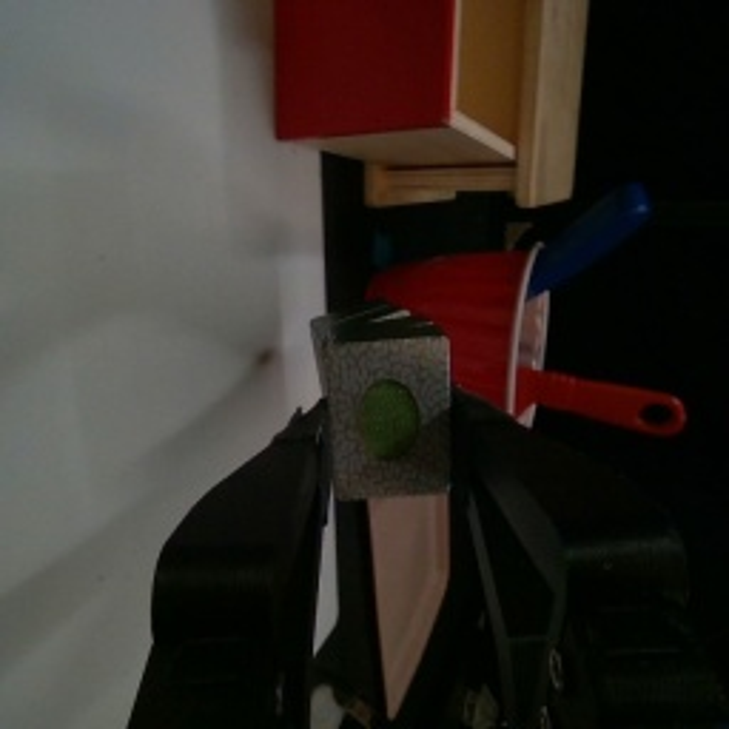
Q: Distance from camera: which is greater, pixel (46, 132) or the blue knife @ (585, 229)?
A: The blue knife @ (585, 229)
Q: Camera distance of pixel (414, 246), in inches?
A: 15.0 inches
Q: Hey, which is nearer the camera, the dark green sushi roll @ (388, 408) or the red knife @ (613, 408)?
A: The dark green sushi roll
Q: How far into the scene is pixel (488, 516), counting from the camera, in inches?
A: 4.6 inches
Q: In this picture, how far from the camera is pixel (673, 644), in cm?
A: 6.7 centimetres
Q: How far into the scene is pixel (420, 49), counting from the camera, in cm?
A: 19.0 centimetres
